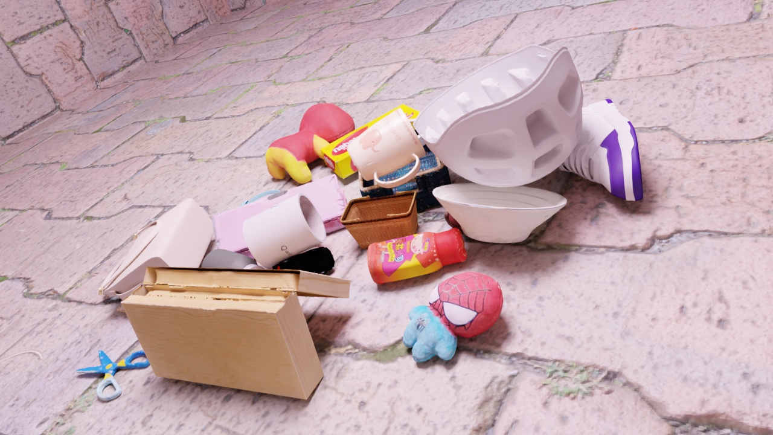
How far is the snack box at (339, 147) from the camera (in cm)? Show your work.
Endpoints: (327, 166), (419, 111)
Physical size ~ 21.0 cm
Size in pixels = sqrt((419 - 327)**2 + (166 - 111)**2) = 107 px
Focal length ~ 550 px
Depth = focal length * physical size / size in pixels = 550 * 21.0 / 107 = 107.9 cm
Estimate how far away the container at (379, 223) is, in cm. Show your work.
Endpoints: (340, 221), (417, 210)
Physical size ~ 11.9 cm
Size in pixels = sqrt((417 - 340)**2 + (221 - 210)**2) = 78 px
Depth = focal length * physical size / size in pixels = 550 * 11.9 / 78 = 83.9 cm
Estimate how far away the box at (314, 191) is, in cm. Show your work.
Endpoints: (216, 241), (345, 198)
Physical size ~ 23.2 cm
Size in pixels = sqrt((345 - 216)**2 + (241 - 198)**2) = 136 px
Depth = focal length * physical size / size in pixels = 550 * 23.2 / 136 = 93.8 cm
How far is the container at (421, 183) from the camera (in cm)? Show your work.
Endpoints: (362, 195), (441, 162)
Physical size ~ 14.8 cm
Size in pixels = sqrt((441 - 362)**2 + (195 - 162)**2) = 86 px
Depth = focal length * physical size / size in pixels = 550 * 14.8 / 86 = 94.7 cm
